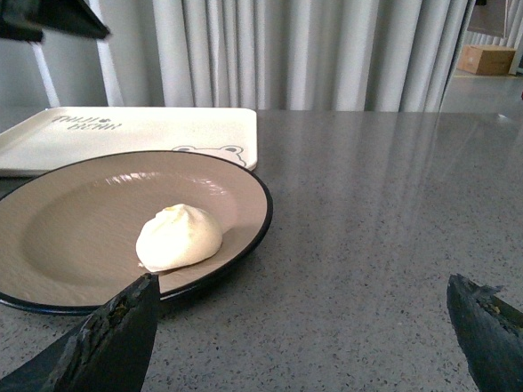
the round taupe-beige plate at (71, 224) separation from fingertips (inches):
11
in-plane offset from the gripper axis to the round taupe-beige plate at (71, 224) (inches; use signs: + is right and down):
-7, 4
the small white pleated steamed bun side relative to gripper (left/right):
left
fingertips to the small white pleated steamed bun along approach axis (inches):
4
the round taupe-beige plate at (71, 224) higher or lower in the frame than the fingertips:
higher
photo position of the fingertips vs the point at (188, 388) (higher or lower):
higher
